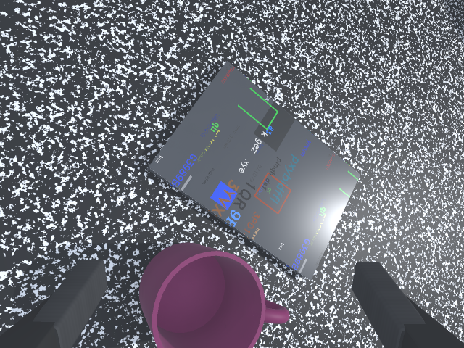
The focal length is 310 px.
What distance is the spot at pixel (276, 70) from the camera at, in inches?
approximately 13.2in
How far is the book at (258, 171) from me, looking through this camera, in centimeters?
approximately 29.9cm
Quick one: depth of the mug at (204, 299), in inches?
approximately 10.7in
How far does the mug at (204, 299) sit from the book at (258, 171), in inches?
approximately 4.9in
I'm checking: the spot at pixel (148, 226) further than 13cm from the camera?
yes
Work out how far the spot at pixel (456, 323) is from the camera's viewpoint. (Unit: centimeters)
approximately 38.8cm
